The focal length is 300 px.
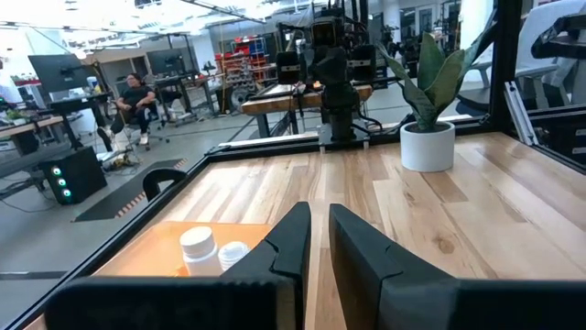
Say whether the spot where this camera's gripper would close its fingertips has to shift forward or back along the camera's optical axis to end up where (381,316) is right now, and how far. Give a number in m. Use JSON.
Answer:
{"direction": "back", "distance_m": 0.051}

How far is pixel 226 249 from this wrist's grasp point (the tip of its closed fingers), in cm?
23.8

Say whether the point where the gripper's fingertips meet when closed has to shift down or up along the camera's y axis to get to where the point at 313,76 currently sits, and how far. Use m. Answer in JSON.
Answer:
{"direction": "up", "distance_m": 0.186}

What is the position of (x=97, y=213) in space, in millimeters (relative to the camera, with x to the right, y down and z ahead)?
(-1950, 448, 2898)

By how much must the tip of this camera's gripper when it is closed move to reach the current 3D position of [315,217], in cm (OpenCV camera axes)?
(2.3, 6.3, 37.8)

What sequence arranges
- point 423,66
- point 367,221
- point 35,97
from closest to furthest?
1. point 367,221
2. point 423,66
3. point 35,97

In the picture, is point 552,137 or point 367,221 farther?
point 552,137

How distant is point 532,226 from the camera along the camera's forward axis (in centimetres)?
36.7

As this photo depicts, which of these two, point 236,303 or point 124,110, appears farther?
point 124,110

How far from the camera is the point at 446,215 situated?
423mm

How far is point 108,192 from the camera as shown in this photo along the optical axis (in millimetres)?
3422

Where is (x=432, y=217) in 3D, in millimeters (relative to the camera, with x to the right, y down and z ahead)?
(198, 72, 425)

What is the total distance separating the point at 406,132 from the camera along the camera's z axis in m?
0.571

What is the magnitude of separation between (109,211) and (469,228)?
3264 millimetres

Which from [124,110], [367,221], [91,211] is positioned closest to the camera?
[367,221]

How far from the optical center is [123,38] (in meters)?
4.678

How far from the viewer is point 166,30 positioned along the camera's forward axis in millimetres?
4762

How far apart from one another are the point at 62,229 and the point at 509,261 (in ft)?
11.133

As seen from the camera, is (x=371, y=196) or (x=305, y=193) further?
(x=305, y=193)

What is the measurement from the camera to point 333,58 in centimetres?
53.8

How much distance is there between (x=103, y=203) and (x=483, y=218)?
3.552m

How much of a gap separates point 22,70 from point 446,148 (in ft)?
15.251

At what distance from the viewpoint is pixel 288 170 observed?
0.710 m

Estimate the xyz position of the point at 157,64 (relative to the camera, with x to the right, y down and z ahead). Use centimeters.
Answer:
(-227.1, -170.3, 487.5)

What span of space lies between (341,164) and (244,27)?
15.577 ft

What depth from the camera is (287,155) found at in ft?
2.696

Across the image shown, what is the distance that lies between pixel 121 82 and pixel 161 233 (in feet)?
16.147
